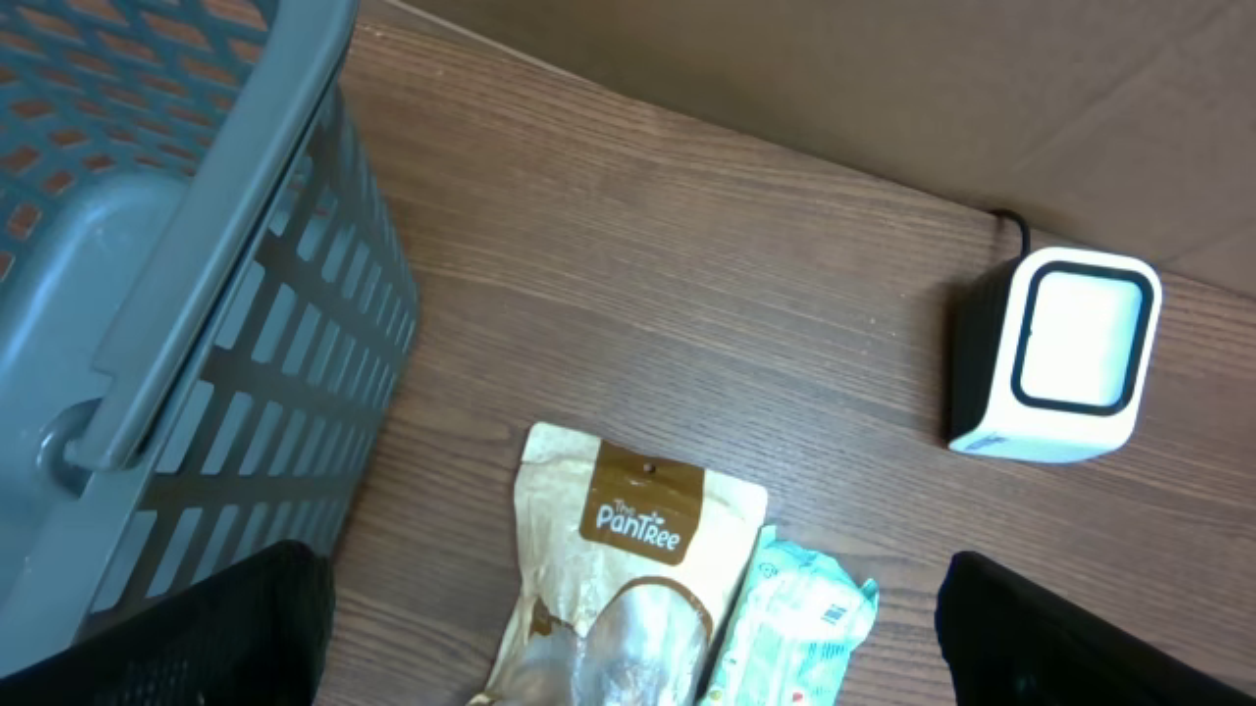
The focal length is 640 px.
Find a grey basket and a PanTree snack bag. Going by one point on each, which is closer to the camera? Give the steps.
Grey basket: pixel (210, 295), depth ≈ 14.9 cm
PanTree snack bag: pixel (638, 522), depth ≈ 36.8 cm
Comparison: 14.9 < 36.8
Answer: grey basket
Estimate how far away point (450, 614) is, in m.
0.38
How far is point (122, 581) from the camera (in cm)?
16.6
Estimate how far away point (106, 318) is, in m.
0.39
